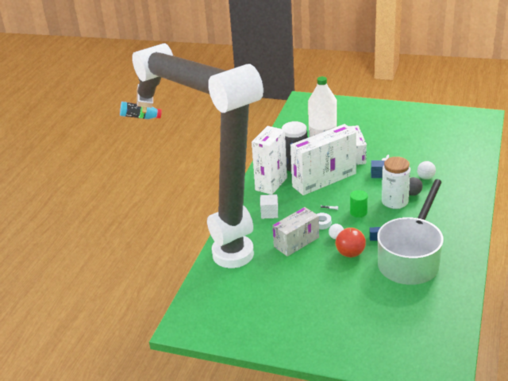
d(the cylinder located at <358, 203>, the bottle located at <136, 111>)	0.7 m.
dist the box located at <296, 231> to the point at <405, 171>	0.4 m.
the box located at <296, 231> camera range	2.2 m.
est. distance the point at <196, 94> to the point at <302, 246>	2.8 m.
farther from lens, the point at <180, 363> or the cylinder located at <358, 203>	The point at <180, 363>.
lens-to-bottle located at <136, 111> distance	2.4 m.
